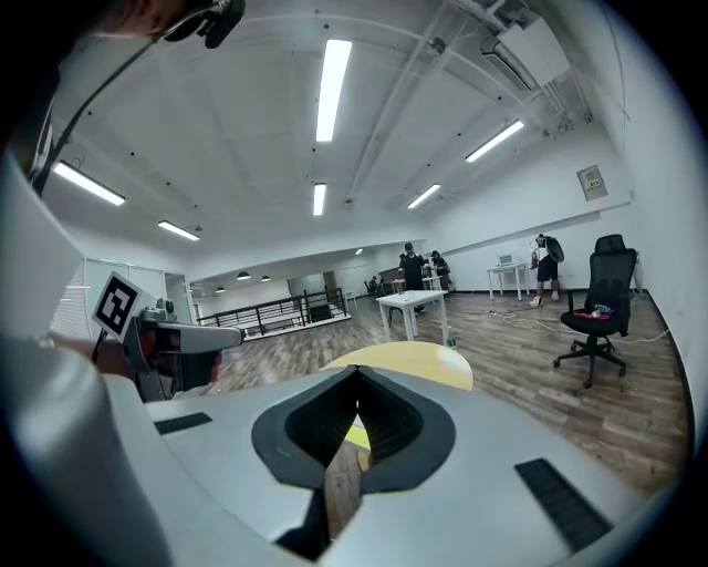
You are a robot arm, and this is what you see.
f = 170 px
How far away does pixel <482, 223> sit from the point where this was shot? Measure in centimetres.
374.0 cm.
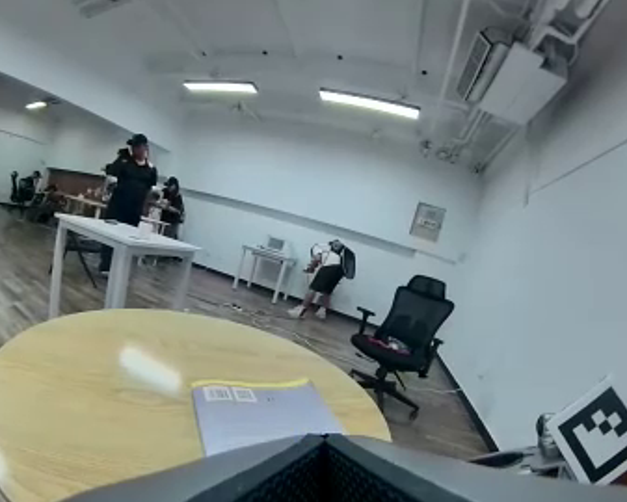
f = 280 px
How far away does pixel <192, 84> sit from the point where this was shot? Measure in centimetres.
381.4 cm.
